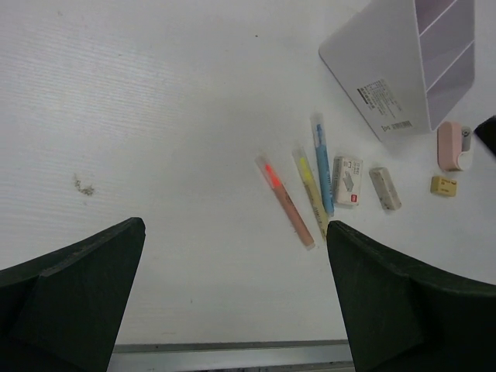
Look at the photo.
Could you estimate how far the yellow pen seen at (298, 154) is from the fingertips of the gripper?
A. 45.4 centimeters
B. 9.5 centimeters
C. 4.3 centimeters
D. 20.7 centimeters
D. 20.7 centimeters
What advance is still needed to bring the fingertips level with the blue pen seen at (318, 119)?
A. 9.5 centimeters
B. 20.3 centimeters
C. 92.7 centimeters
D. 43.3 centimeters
B. 20.3 centimeters
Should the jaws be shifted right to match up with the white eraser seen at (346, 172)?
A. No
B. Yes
B. Yes
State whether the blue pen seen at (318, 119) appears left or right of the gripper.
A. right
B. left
A. right
